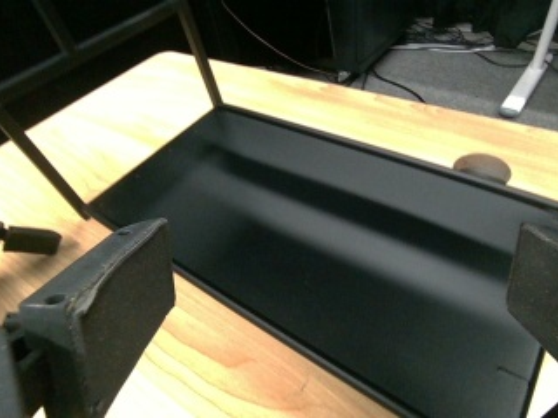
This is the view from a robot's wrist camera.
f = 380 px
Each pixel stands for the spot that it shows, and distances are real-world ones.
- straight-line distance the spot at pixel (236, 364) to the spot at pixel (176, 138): 24.9 cm
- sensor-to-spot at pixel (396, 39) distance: 183.2 cm
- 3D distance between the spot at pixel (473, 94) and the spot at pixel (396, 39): 57.2 cm
